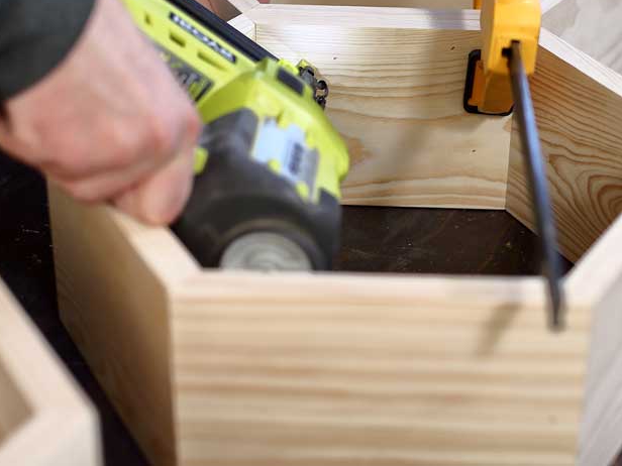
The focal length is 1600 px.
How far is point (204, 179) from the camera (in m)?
0.790
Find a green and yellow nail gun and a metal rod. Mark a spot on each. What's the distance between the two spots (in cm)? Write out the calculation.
Green and yellow nail gun: pixel (238, 117), depth ≈ 81.5 cm
Metal rod: pixel (536, 185), depth ≈ 76.3 cm
Gap across the image ≈ 15.0 cm
Depth gap = 81.5 - 76.3 = 5.2 cm
Straight-line distance = √(gap across the image² + depth gap²) = √(15.0² + 5.2²) = 15.9 cm
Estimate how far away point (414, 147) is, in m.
0.997
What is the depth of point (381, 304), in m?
0.727
